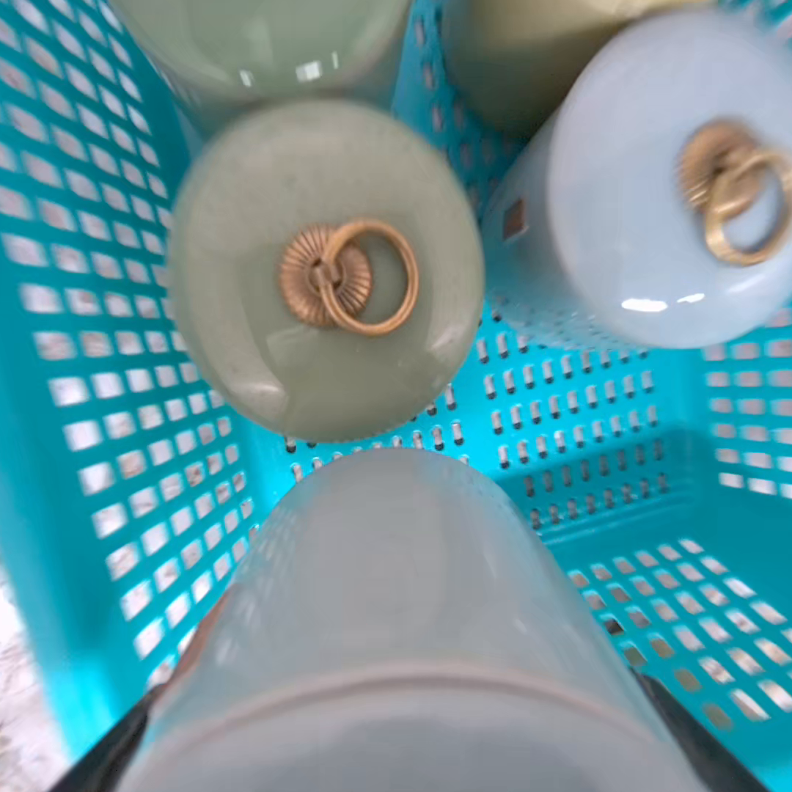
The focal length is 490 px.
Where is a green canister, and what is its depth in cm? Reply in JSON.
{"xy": [327, 277], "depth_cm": 11.0}
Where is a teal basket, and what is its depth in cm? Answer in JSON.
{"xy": [791, 497], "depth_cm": 18.9}
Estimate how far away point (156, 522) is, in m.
0.14
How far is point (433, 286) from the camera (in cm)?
12.0
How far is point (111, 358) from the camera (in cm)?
13.9
